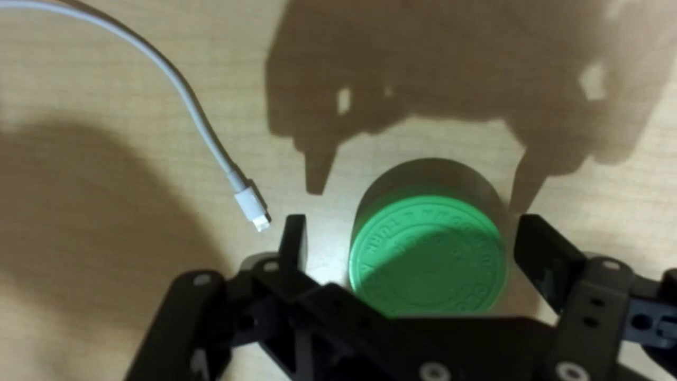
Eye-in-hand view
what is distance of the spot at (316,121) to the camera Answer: 6.7 in
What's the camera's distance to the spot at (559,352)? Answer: 2.9 in
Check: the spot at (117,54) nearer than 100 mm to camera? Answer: No
